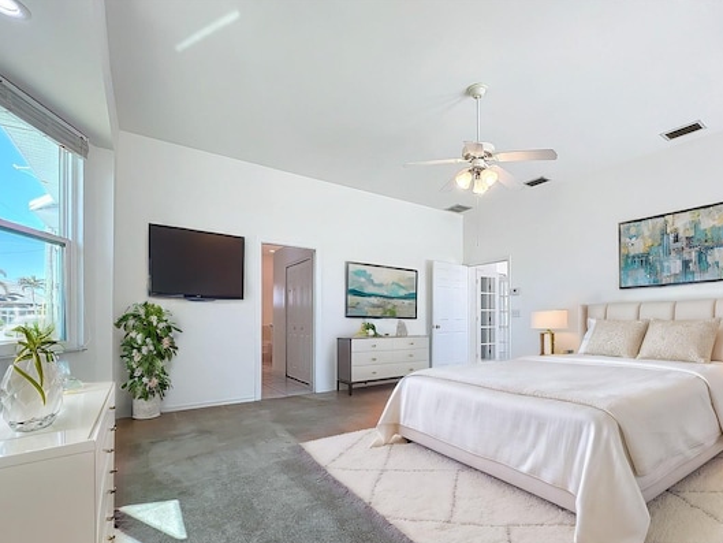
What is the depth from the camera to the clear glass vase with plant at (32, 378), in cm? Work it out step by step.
Edges: (35, 324), (30, 432)
Real size parallel to the image plane ≈ 36.6 cm
Apparent size = sqrt((35 - 30)^2 + (432 - 324)^2) = 108 px
Focal length ≈ 370 px
Distance = focal length * real size / apparent size = 370 * 36.6 / 108 = 125.4 cm
